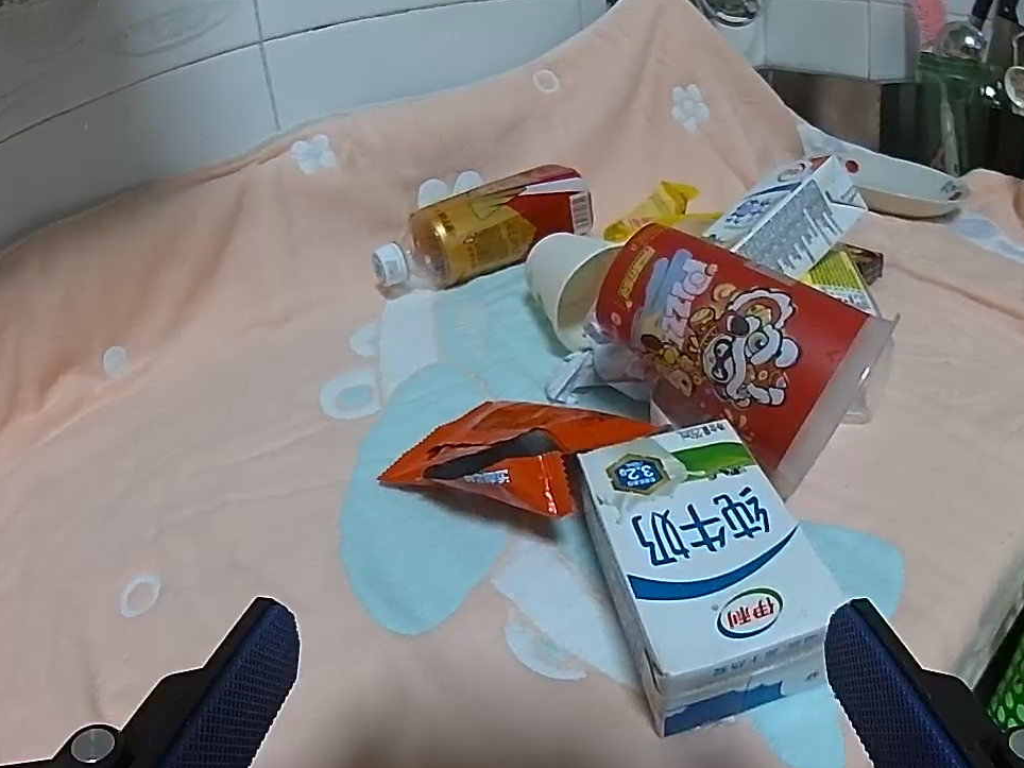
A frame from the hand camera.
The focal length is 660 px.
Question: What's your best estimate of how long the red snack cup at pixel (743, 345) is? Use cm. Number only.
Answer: 11.3

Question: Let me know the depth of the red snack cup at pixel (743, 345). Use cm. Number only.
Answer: 24.2

